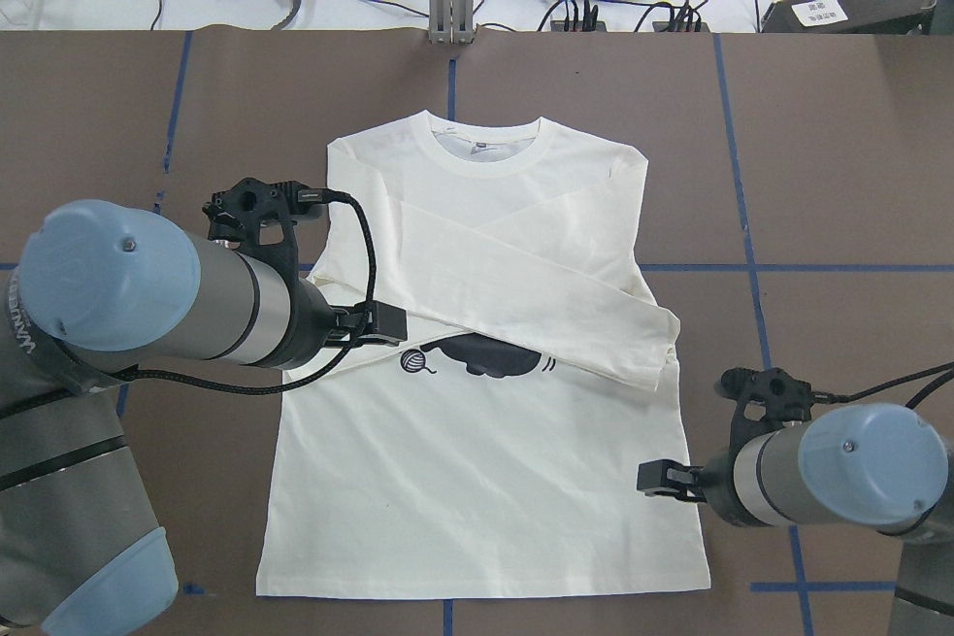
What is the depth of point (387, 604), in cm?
75.0
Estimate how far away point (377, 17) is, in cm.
118.9
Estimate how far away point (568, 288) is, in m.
0.877
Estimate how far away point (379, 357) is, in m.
0.849
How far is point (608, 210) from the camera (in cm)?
92.7
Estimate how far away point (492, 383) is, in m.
0.839
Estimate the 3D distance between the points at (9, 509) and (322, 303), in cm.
23.5
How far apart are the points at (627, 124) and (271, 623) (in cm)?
80.4
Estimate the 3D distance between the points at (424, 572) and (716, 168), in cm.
67.6
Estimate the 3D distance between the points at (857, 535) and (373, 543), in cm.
56.0
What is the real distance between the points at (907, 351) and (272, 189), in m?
0.798
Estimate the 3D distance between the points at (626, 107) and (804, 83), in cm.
27.9
